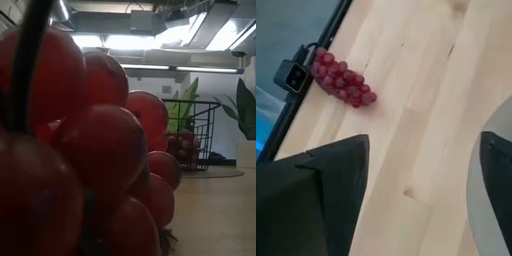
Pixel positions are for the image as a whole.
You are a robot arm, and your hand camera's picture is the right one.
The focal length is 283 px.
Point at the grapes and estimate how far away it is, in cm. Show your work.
Pixel: (341, 78)
Opposite edges: (315, 61), (370, 104)
Size in the image = √((370 − 315)² + (104 − 61)²) = 70 px
True size ≈ 12.5 cm
Depth = focal length × true size ÷ size in the image = 283 × 12.5 ÷ 70 = 50.5 cm
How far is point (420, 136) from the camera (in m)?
0.449
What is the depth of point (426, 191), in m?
0.412
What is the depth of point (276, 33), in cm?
197.8
